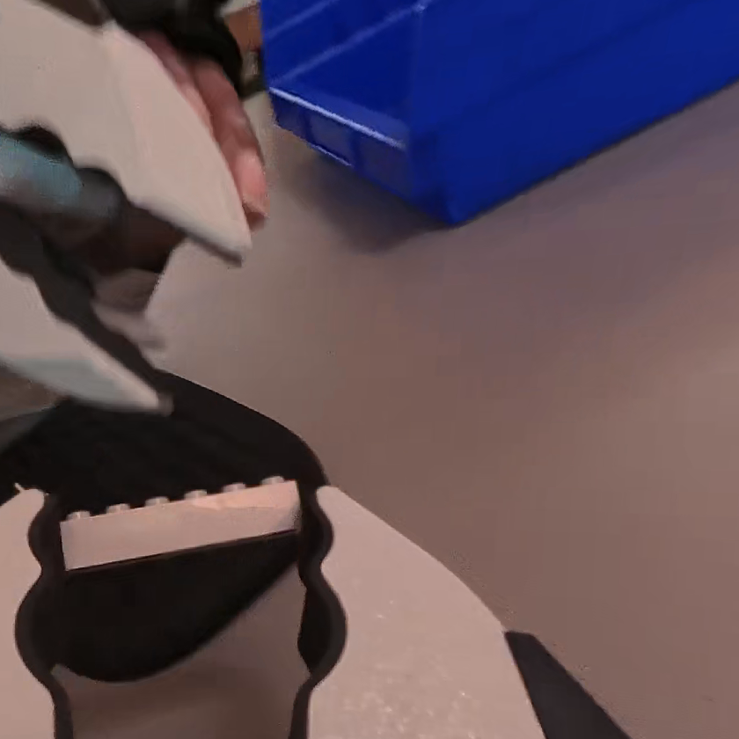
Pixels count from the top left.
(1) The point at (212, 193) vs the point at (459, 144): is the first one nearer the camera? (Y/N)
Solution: Y
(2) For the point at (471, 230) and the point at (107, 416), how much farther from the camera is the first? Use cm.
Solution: 8.4
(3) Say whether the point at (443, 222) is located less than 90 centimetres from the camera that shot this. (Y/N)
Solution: Y
